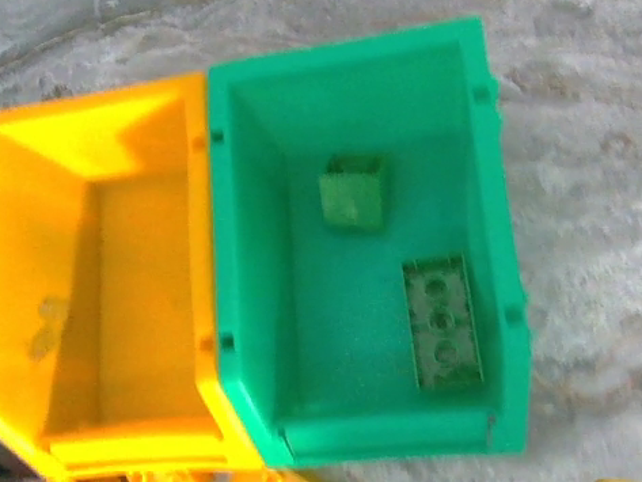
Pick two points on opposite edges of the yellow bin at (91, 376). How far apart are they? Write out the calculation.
Actual size ≈ 18.4 cm
Edges: (64, 99), (118, 473)
Size in the image = √((118 − 64)² + (473 − 99)²) = 378 px
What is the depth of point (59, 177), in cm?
29.2
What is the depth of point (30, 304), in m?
0.264
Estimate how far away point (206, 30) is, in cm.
32.9
